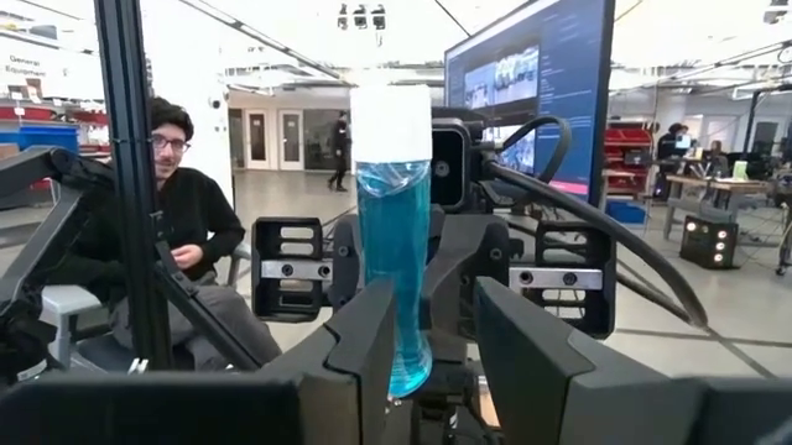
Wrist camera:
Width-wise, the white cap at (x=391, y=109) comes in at 2.1 centimeters.
